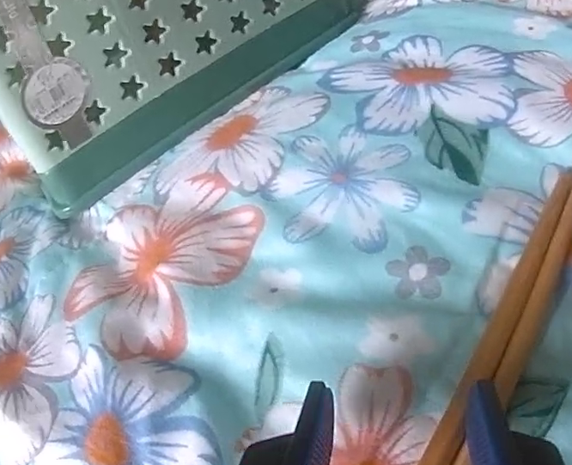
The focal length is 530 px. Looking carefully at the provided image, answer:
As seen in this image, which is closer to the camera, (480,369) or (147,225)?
(480,369)

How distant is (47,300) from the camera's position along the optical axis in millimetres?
186

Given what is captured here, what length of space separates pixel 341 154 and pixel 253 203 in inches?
1.35

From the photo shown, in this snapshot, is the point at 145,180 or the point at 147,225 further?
the point at 145,180

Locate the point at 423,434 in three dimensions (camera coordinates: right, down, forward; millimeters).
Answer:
(33, 50, 121)

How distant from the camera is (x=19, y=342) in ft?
0.577

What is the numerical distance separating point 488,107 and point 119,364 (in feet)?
0.499

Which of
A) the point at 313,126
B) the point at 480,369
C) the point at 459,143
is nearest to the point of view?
the point at 480,369

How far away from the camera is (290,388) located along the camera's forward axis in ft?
0.457

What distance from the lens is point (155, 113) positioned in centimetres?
21.7

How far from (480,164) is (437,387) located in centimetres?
7.8

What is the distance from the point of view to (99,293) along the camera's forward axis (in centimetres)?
17.8

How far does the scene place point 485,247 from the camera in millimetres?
149

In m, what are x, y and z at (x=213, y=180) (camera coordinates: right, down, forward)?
(-0.027, -0.019, 0.194)

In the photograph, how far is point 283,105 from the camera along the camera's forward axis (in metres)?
0.205

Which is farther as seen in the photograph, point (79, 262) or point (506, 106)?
point (79, 262)

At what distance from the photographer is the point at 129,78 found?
205mm

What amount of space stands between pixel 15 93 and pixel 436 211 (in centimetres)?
16.5

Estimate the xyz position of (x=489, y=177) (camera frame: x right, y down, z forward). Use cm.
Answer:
(6.6, -1.9, 16.4)

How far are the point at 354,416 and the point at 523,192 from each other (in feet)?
0.294

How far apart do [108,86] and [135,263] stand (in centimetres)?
7.5

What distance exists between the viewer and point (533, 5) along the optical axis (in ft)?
0.701

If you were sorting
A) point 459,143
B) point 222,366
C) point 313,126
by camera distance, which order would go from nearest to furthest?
point 222,366
point 459,143
point 313,126
